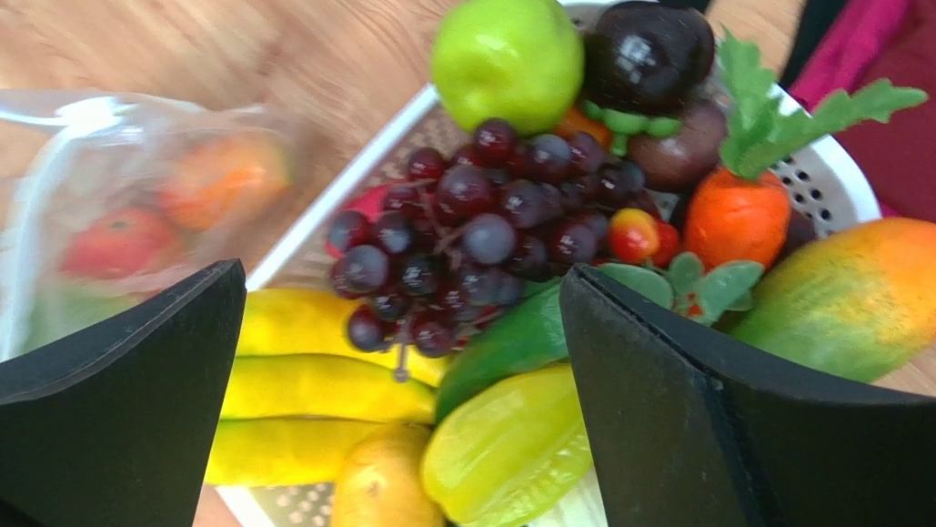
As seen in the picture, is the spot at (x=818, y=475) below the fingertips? Yes
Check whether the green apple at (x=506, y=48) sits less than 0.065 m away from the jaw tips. No
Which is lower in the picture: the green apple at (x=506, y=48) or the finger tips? The finger tips
